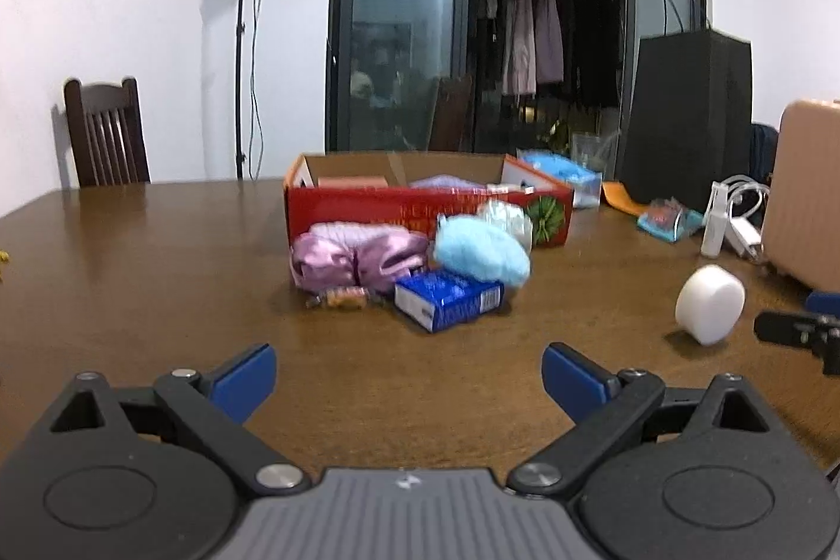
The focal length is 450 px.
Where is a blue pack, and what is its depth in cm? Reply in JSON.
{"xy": [448, 300], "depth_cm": 31.7}
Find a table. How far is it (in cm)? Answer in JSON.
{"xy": [117, 270], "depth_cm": 38.7}
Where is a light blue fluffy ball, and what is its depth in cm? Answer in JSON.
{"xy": [480, 252], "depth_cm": 33.4}
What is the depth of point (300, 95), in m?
1.91
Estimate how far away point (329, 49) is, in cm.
191.7
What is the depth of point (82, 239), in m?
0.46
